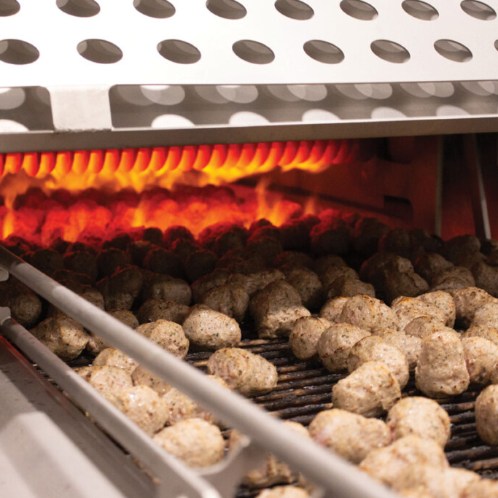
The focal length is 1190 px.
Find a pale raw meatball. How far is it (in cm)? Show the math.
Position in the image: (402, 458)
Edges: (361, 469), (442, 448)
Size in the image = sqrt((442 - 361)^2 + (469 - 448)^2) = 84 px
Real size ≈ 3.8 cm
Depth = focal length * real size / size in the image = 1190 * 3.8 / 84 = 53.8 cm
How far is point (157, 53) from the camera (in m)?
0.588
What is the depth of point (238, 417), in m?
0.445
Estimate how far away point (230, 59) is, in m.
0.602
